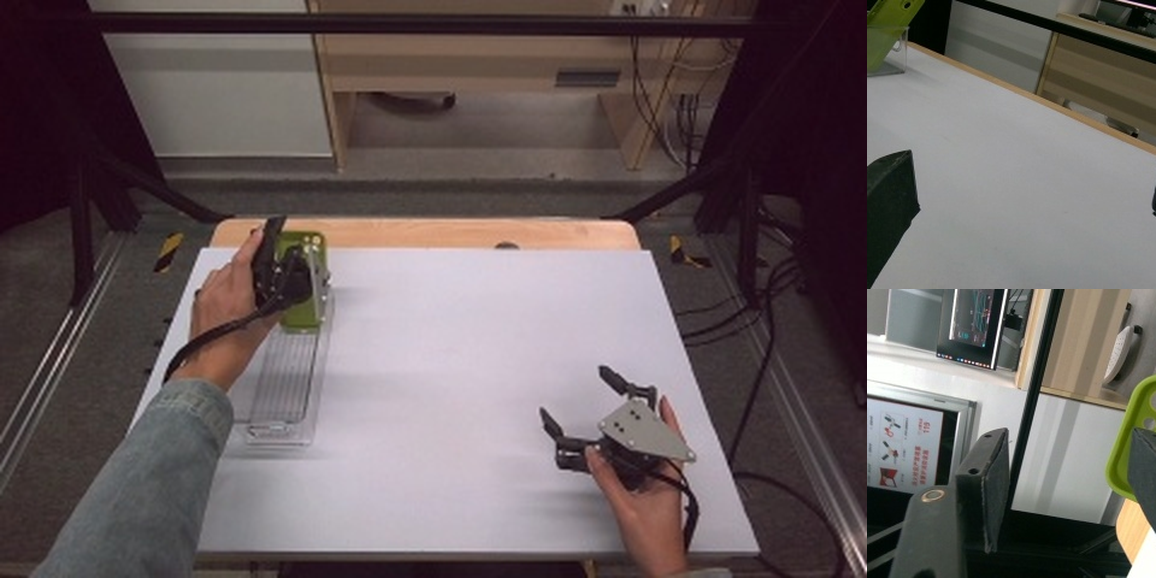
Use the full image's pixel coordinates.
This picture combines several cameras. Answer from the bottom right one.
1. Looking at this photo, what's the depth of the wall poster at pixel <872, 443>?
1.31 metres
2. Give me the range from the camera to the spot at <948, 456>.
1.35 metres
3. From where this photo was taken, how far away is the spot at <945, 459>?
1.35 metres
